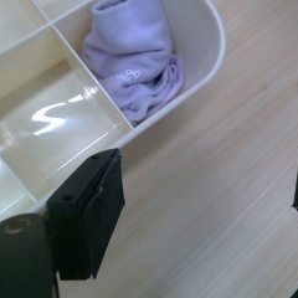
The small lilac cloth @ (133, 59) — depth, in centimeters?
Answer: roughly 15.3 cm
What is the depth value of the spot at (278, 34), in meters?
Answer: roughly 0.213 m
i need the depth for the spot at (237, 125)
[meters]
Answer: roughly 0.204 m
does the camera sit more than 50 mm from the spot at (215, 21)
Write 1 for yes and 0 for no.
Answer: 1
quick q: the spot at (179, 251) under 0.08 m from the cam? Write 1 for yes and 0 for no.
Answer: 0
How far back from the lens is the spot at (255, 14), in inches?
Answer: roughly 8.2 in
